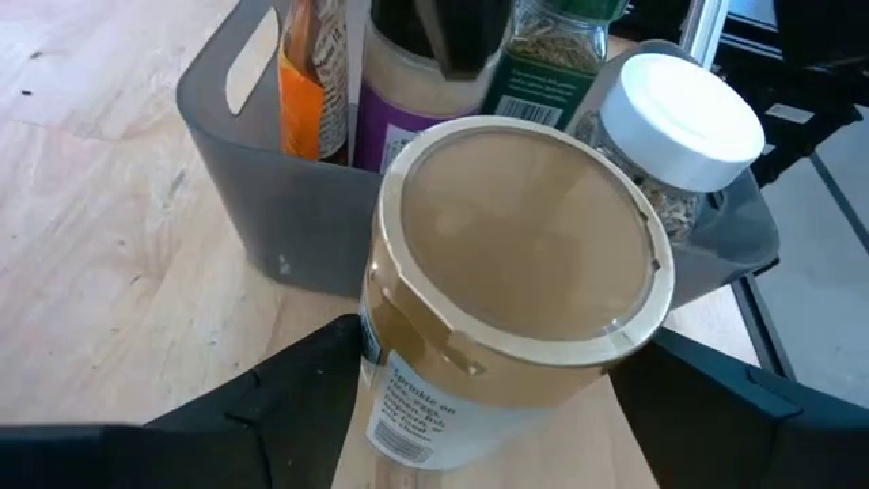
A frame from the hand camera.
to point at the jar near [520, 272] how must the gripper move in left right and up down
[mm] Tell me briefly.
About 5 mm to the right and 23 mm up.
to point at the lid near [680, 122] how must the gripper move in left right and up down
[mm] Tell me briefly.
About 55 mm to the right and 47 mm up.
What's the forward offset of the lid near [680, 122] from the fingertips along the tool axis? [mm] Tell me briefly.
About 25 mm.
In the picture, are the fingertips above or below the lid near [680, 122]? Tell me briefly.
In the picture, the fingertips are below the lid near [680, 122].
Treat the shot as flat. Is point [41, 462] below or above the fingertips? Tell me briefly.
In the shot, point [41, 462] is below the fingertips.
